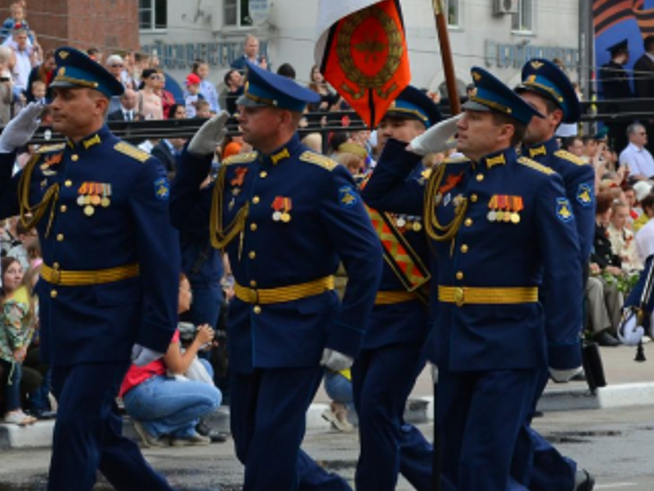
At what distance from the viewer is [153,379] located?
51.6 ft

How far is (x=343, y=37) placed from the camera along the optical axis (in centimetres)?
1086

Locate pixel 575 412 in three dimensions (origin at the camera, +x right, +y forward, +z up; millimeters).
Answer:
(1869, 19347, -1255)

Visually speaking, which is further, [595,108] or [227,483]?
[595,108]

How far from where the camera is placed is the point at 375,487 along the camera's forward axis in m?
10.6

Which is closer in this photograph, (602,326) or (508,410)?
(508,410)

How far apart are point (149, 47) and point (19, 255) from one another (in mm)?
41123

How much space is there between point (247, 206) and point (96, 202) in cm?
59

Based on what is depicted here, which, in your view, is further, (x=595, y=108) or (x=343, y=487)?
(x=595, y=108)

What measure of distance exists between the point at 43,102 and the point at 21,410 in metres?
7.18

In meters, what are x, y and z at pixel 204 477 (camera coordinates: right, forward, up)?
(-0.68, 14.23, -1.29)

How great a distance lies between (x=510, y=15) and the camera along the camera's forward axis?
191 feet

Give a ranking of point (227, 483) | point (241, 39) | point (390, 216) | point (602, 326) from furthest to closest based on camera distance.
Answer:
point (241, 39) > point (602, 326) > point (227, 483) > point (390, 216)

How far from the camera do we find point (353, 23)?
428 inches

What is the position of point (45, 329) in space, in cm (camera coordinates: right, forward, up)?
(-110, 993, -33)

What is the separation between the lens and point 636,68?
30168mm

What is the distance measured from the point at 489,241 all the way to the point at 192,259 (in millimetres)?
7019

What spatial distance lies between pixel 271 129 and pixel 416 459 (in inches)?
68.9

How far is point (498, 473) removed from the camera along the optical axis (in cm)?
922

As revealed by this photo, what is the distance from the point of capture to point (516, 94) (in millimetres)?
9852

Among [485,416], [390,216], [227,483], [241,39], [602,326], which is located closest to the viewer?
[485,416]

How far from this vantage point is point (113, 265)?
9.80 metres

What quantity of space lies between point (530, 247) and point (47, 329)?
1.90 m
